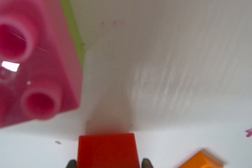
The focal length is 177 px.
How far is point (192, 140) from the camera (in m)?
0.129
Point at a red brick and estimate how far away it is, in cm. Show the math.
Position in the image: (107, 152)
Edge pixels: (78, 154), (136, 151)
Size in pixels = √((136 - 78)² + (154 - 151)²) = 58 px
Actual size ≈ 3.0 cm
Depth = focal length · actual size / size in pixels = 177 · 3.0 / 58 = 9.2 cm
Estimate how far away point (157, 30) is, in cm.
8.8
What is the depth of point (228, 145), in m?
0.135
